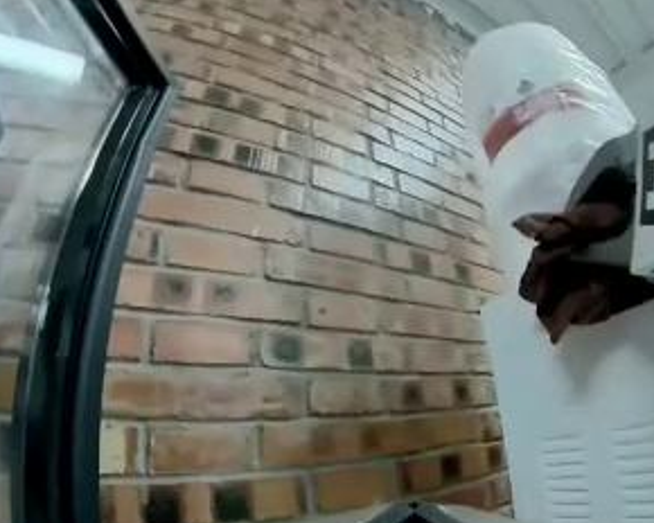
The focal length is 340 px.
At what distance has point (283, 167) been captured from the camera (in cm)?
56.3

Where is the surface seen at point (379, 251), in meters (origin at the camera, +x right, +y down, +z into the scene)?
(0.086, -0.018, 0.566)

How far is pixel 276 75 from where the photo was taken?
2.204 ft

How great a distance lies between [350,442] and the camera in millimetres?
391

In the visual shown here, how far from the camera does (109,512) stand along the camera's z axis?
0.263 m

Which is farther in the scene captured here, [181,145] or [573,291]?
[181,145]

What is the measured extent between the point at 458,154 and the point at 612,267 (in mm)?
721

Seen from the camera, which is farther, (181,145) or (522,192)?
(181,145)

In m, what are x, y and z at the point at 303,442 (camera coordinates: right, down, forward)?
(-0.035, 0.211, 0.371)

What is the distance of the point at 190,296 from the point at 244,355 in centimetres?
9.5

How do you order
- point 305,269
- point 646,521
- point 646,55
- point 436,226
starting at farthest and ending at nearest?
1. point 646,55
2. point 436,226
3. point 305,269
4. point 646,521

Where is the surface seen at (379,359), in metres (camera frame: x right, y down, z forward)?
(0.073, 0.139, 0.468)

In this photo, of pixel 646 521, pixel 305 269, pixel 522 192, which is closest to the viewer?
pixel 646 521

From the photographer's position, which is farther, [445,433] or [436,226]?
[436,226]

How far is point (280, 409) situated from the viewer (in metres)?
0.380

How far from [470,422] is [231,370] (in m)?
0.380

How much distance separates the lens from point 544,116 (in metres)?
0.390

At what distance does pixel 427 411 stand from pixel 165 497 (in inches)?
14.21

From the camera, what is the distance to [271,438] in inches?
14.20

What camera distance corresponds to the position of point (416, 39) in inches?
43.95

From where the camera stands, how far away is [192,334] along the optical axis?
15.22 inches

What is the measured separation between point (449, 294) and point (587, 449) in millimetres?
390

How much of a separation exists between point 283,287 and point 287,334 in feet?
0.217
